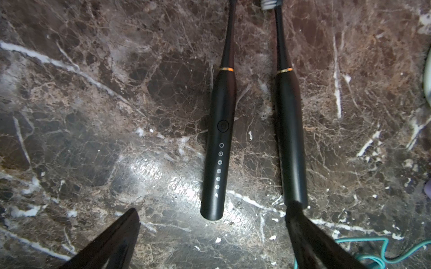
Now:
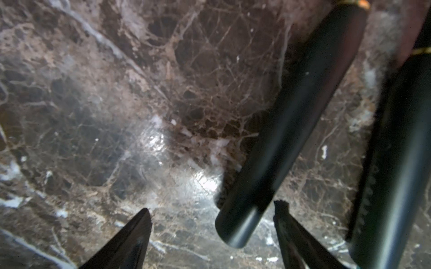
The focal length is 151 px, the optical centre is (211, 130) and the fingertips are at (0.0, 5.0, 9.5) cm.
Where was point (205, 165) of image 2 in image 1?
[176, 156]
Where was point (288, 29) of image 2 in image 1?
[211, 67]
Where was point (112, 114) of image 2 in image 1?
[109, 131]
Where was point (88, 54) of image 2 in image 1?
[91, 95]
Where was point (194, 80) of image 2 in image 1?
[161, 102]
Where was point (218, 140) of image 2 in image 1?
[182, 138]
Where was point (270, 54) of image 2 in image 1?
[204, 82]
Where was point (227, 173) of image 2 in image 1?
[192, 160]
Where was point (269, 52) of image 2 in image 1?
[203, 81]
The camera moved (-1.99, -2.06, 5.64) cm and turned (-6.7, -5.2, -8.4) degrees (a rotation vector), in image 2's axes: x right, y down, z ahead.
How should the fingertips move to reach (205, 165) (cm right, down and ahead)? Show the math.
Match in image 1: (176, 156)
Lens distortion: small
Corrected for the turn = (176, 156) rotated by (6.7, 5.2, 8.4) degrees = (188, 134)
Disparity in y = 134 - 165 = -31 px
Pixels from centre = 134 - 130 = 4 px
Depth = (focal length * move down - pixels from centre * move ahead) / disparity = (151 * (-2.06) - 4 * 5.64) / (-31) = (-311.06 - 22.56) / (-31) = -333.62 / (-31) = 10.8 cm
Right of the camera: about -0.4 cm
Down from the camera: about 2.3 cm
From the fingertips = (right, down, depth) - fingertips = (-0.4, 2.3, 10.8) - (0.0, 5.0, 9.5) = (-0.4, -2.7, 1.3) cm
Between the fingers? no
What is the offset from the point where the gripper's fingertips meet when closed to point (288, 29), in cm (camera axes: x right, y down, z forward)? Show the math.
Match in image 1: (211, 67)
Lens distortion: small
Corrected for the turn = (211, 67) rotated by (6.7, 5.2, 8.4) degrees = (236, 46)
Disparity in x = 236 - 288 = -52 px
Pixels from centre = 236 - 211 = 25 px
Depth = (focal length * move right - pixels from centre * move ahead) / disparity = (151 * (-1.99) - 25 * 5.64) / (-52) = (-300.49 - 141) / (-52) = -441.49 / (-52) = 8.5 cm
Right of the camera: about 4.3 cm
Down from the camera: about -5.3 cm
From the fingertips = (right, down, depth) - fingertips = (4.3, -5.3, 8.5) - (0.0, 5.0, 9.5) = (4.3, -10.3, -1.0) cm
Between the fingers? no
